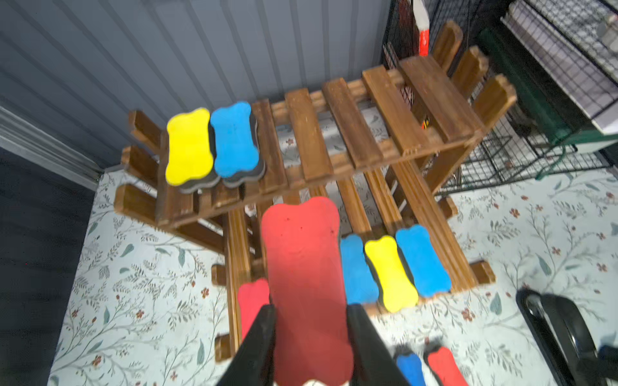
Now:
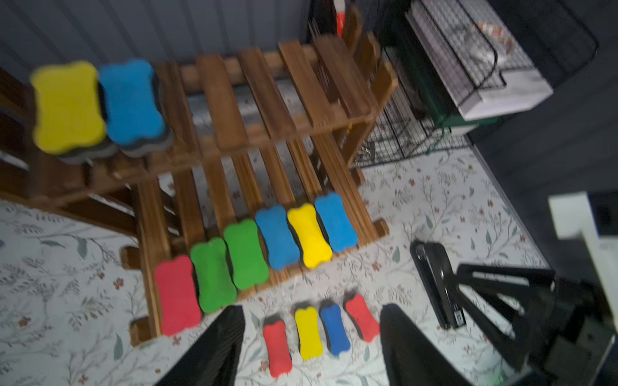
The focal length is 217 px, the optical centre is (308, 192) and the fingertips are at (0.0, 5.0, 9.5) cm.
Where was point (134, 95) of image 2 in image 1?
[236, 134]
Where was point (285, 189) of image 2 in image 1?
[361, 217]
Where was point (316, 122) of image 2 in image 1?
[407, 149]
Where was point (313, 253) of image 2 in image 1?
[394, 294]
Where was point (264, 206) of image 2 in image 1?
[339, 235]
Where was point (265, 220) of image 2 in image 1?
[340, 250]
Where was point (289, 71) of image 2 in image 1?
[374, 98]
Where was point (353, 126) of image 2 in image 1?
[444, 151]
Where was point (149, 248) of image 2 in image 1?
[234, 267]
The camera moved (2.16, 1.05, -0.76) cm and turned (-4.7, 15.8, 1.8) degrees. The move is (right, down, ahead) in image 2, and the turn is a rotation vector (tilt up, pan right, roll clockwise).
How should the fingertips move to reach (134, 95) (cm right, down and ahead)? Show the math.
In image 1: (236, 134)
Lens distortion: small
Without the rotation = (236, 134) rotated by (4.7, -15.8, -1.8) degrees = (155, 108)
Parallax in x = 155 - 134 = 21 px
Pixels from centre = 155 - 308 = -153 px
Depth = (focal length * move right - pixels from centre * move ahead) / parallax = (217 * 2.16 - (-153) * (-0.76)) / 21 = (468.72 - 116.28) / 21 = 352.44 / 21 = 16.8 cm
Right of the camera: about -13.6 cm
Down from the camera: about -7.1 cm
Offset = (right, down, depth) - fingertips = (-13.6, -7.1, 16.8) - (0.0, 5.0, 9.5) = (-13.6, -12.1, 7.3) cm
Would the fingertips close on that exact spot? no
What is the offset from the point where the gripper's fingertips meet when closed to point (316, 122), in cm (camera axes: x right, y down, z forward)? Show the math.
In image 1: (407, 149)
Lens distortion: small
Without the rotation = (407, 149) rotated by (4.7, -15.8, -1.8) degrees = (341, 132)
Parallax in x = 341 - 316 = 25 px
Pixels from centre = 341 - 308 = 33 px
Depth = (focal length * move right - pixels from centre * move ahead) / parallax = (217 * 2.16 - 33 * (-0.76)) / 25 = (468.72 - (-25.08)) / 25 = 493.8 / 25 = 19.8 cm
Right of the camera: about 0.8 cm
Down from the camera: about -6.0 cm
Offset = (right, down, depth) - fingertips = (0.8, -6.0, 19.8) - (0.0, 5.0, 9.5) = (0.8, -11.0, 10.3) cm
Would the fingertips close on that exact spot? no
